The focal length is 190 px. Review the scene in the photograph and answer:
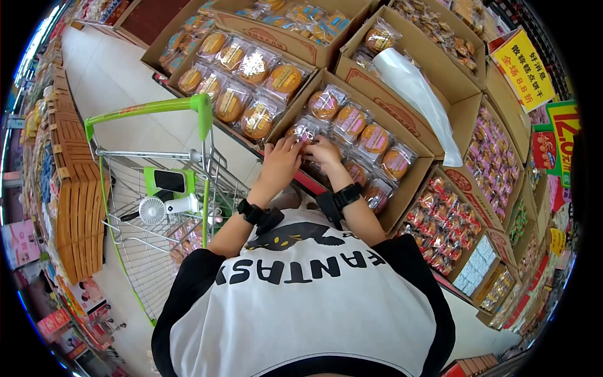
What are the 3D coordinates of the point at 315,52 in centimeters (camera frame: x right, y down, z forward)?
(5.6, -29.5, 37.7)

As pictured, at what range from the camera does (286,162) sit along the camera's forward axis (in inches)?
15.37

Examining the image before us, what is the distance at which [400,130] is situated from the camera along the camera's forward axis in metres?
0.46

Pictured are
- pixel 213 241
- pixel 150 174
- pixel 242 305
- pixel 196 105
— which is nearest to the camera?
pixel 242 305

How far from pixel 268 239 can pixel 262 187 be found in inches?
4.00

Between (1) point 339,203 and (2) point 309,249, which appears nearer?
(2) point 309,249

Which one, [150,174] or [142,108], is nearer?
[142,108]

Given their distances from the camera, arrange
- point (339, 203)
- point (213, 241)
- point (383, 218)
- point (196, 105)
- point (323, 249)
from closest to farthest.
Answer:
point (323, 249) < point (196, 105) < point (213, 241) < point (339, 203) < point (383, 218)

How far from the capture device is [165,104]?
34.4 centimetres

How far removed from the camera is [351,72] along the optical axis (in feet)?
1.24

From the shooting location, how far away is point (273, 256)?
240 millimetres

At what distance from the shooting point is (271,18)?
45.3 centimetres

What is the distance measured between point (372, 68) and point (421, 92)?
0.564 feet

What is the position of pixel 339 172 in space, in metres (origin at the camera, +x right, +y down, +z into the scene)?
(0.101, -0.014, 0.405)

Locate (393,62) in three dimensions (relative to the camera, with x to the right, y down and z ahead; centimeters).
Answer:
(26.3, -30.4, 38.2)

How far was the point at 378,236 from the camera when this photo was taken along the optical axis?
0.35 m

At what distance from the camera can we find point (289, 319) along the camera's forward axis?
153 millimetres

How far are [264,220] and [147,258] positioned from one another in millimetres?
745

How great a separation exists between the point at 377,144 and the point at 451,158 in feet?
0.79

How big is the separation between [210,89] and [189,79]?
0.294ft

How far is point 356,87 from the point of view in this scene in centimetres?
42.9

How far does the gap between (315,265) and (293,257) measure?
0.03 metres

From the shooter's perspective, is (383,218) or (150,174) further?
(150,174)
